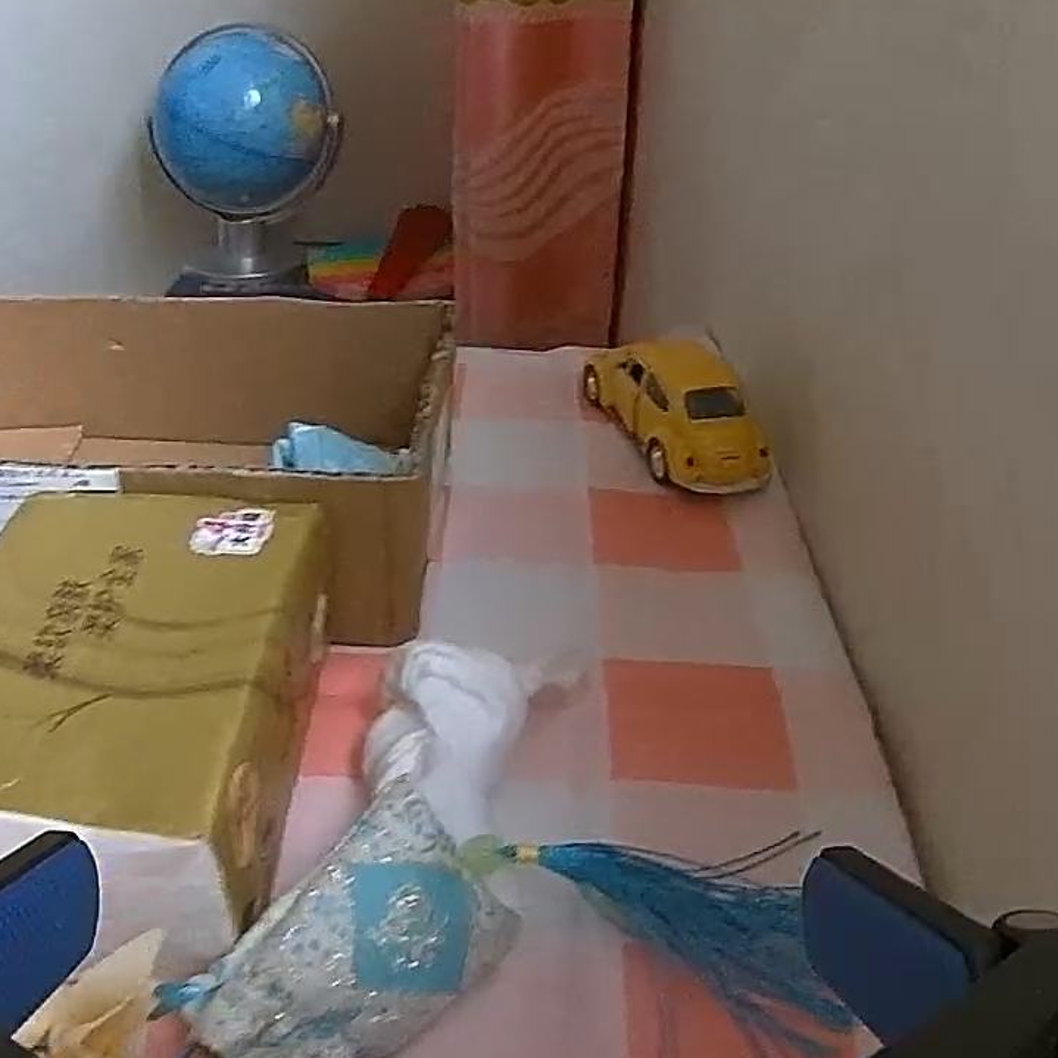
Give me the width of the yellow toy car, please.
(A) 2.8 centimeters
(B) 5.2 centimeters

B

Estimate the true distance between the globe at (x=242, y=127) and the yellow toy car at (x=676, y=393).
(A) 51.9 centimeters
(B) 79.5 centimeters
(C) 33.8 centimeters

B

Between the yellow toy car and the globe, what's closest to the camera?
(A) the yellow toy car
(B) the globe

A

